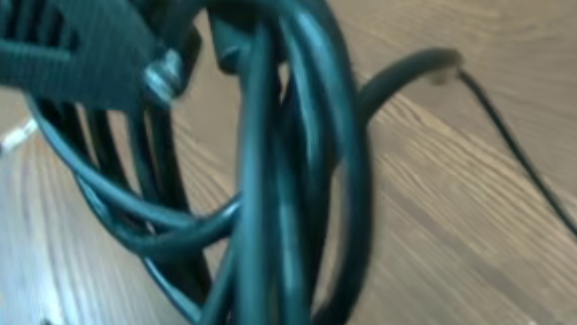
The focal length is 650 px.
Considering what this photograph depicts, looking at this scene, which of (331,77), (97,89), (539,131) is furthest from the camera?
(539,131)

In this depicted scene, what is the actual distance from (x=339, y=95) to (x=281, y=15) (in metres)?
0.016

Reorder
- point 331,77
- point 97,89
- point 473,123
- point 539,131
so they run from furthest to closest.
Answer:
point 473,123
point 539,131
point 97,89
point 331,77

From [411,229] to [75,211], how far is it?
0.405 meters

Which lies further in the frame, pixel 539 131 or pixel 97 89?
pixel 539 131

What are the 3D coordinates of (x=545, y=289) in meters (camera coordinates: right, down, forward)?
(0.158, 0.078, 0.392)

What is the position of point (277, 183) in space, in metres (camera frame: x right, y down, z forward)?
(-0.002, 0.003, 0.101)

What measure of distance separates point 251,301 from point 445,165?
1.400ft

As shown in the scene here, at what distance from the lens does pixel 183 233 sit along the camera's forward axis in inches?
4.91

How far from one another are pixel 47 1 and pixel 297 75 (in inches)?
2.02

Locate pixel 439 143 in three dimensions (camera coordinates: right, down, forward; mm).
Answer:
(122, -16, 516)

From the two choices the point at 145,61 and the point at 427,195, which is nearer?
the point at 145,61

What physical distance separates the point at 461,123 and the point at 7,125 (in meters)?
0.662

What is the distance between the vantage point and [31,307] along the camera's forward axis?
644mm

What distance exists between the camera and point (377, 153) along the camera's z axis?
545 mm

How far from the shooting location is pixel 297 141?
0.343ft

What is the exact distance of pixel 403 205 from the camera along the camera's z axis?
49.3cm

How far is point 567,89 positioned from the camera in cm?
48.6

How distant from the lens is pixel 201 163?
66.6cm

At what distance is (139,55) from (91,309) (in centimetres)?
52.6

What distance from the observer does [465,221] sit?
0.455 m

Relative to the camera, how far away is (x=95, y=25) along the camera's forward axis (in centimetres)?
11.5
